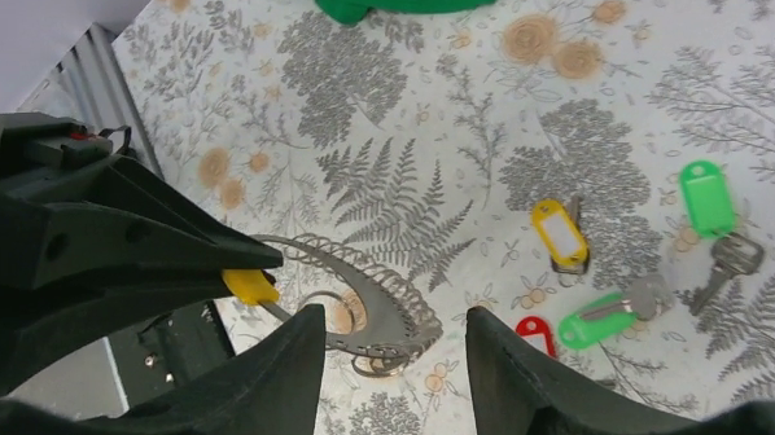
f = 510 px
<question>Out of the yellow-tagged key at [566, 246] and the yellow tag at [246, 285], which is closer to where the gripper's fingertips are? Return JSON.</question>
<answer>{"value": "yellow tag"}</answer>
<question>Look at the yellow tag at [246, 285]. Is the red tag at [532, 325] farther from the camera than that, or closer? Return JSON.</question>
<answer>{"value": "farther"}</answer>
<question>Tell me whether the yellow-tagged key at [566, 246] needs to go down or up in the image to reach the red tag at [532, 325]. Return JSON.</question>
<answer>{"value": "down"}</answer>
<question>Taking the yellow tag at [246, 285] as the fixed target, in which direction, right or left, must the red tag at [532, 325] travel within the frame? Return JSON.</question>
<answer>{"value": "left"}</answer>
